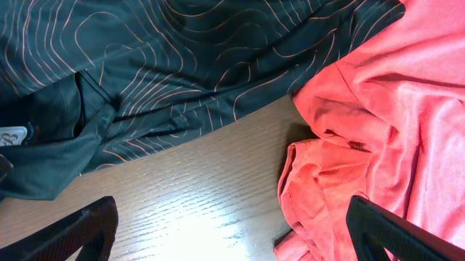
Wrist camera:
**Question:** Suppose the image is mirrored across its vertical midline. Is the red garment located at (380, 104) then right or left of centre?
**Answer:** Left.

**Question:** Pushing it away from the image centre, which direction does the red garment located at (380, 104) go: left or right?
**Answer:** Right.

